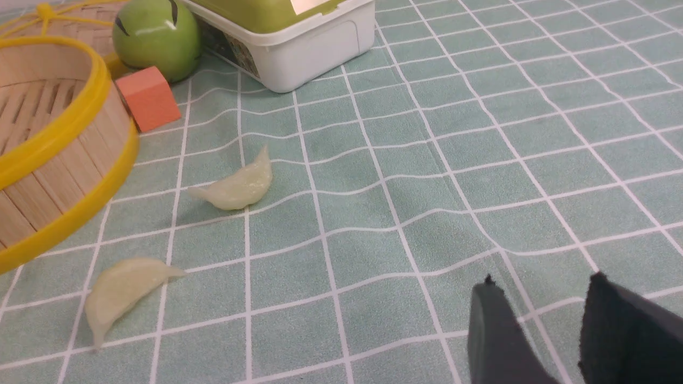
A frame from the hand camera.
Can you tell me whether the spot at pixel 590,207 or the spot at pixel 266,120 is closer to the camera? The spot at pixel 590,207 is closest.
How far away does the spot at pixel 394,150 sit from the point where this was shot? Looks like 35.1 cm.
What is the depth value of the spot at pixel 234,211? Somewhere near 32.5 cm.
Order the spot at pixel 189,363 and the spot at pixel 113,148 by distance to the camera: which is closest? The closer one is the spot at pixel 189,363.
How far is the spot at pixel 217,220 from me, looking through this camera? The camera is 32.1 cm from the spot at pixel 217,220.
